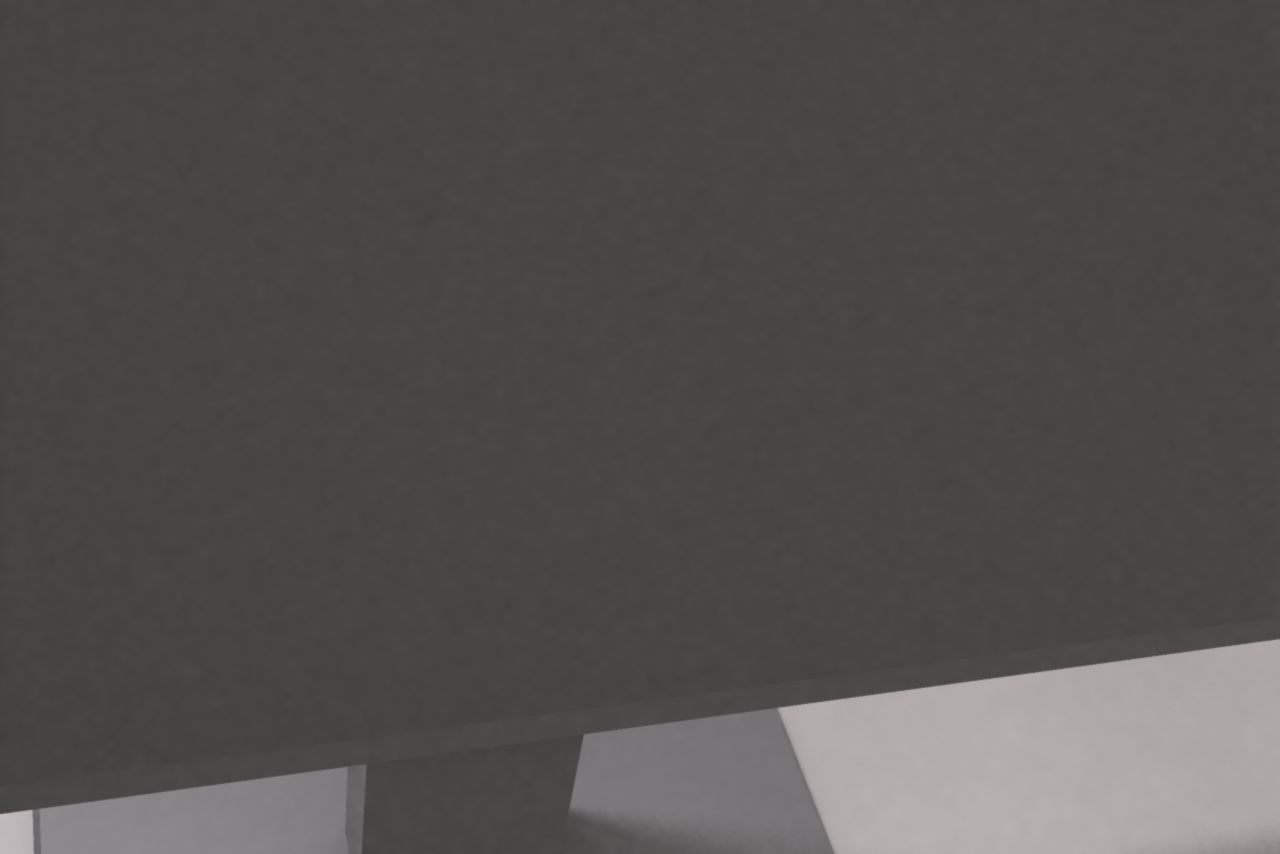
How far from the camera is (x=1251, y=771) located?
22.12 inches

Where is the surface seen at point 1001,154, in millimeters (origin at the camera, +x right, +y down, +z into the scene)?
(68, -51, 328)

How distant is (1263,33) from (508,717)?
0.222 meters

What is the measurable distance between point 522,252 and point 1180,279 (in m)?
0.144

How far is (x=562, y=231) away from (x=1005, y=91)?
0.085 m

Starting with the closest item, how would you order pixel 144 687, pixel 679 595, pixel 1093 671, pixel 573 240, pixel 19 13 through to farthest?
pixel 19 13
pixel 573 240
pixel 144 687
pixel 679 595
pixel 1093 671

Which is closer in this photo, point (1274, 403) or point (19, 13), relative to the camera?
point (19, 13)

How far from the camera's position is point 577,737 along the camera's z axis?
17.40 inches

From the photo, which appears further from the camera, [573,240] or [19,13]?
[573,240]

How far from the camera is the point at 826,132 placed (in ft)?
1.026

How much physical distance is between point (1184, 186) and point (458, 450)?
153mm

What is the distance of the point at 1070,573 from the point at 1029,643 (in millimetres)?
27

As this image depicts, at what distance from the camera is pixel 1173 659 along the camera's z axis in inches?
23.34

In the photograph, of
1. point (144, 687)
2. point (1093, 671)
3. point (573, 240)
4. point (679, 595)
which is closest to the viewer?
point (573, 240)

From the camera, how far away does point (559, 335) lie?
33.0 centimetres

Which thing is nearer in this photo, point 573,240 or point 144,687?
point 573,240

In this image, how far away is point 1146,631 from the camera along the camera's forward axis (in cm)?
45.9

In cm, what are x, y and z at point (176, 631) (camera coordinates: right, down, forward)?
(-9.5, 4.2, 36.0)

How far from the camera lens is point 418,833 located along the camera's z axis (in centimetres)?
45.3

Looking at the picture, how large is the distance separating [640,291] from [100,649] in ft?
0.442

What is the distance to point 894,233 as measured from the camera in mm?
335

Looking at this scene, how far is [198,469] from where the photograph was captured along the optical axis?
0.330m

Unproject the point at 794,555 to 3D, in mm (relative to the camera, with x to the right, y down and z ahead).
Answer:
(35, 29, 397)
